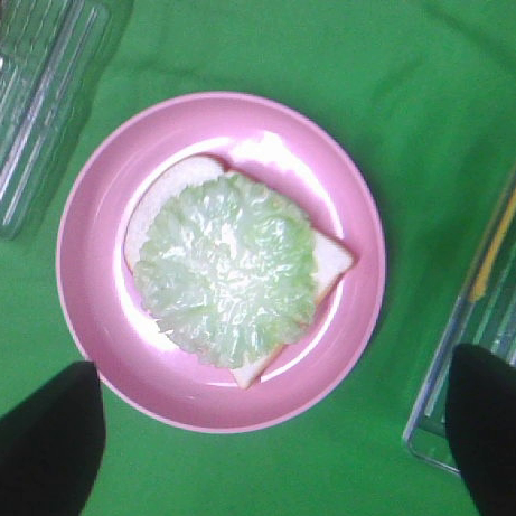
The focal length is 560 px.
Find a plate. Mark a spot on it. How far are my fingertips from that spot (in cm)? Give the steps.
Where the fingertips would meet: pixel (265, 392), depth ≈ 12.0 cm
Plate: pixel (258, 134), depth ≈ 36.3 cm
Ahead = object depth − fingertip depth = 36.3 − 12.0 = 24.3 cm
Right of the fingertips ≈ -0.4 cm
Down from the fingertips ≈ -10.5 cm
Distance = √(ahead² + right² + down²) = √(24.3² + (-0.4)² + (-10.5)²) = 26.5 cm
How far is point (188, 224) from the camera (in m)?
0.356
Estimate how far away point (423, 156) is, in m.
0.360
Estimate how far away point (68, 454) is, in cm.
10.1
